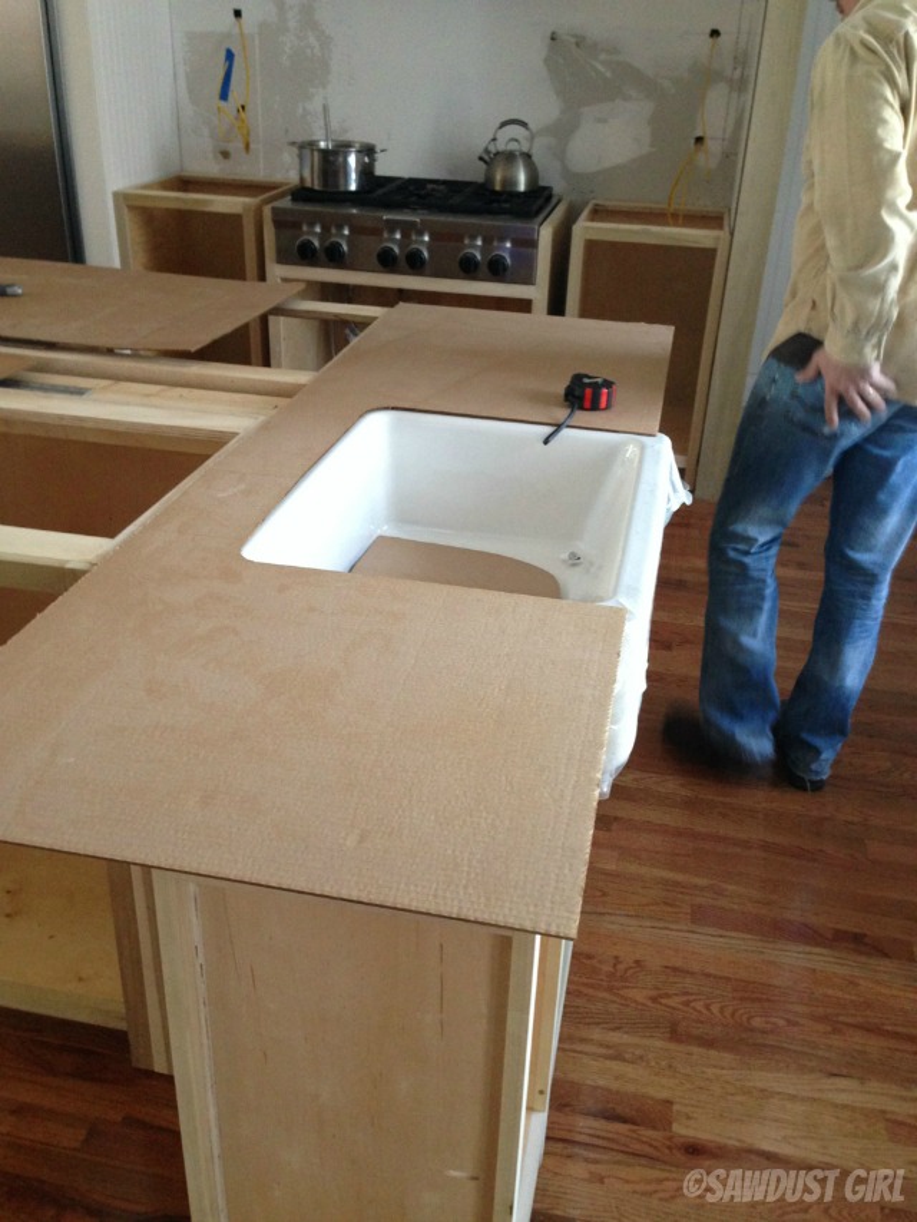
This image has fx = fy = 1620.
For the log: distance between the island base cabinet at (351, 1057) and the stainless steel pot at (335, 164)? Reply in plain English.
The stainless steel pot at (335, 164) lies at a distance from the island base cabinet at (351, 1057) of about 3.00 metres.
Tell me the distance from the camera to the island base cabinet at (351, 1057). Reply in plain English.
From the lens, the island base cabinet at (351, 1057) is about 2.29 metres away.
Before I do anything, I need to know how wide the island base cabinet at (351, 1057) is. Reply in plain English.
The island base cabinet at (351, 1057) is approximately 0.55 metres in width.
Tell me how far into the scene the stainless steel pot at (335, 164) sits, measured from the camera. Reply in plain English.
The camera depth at the stainless steel pot at (335, 164) is 4.60 metres.
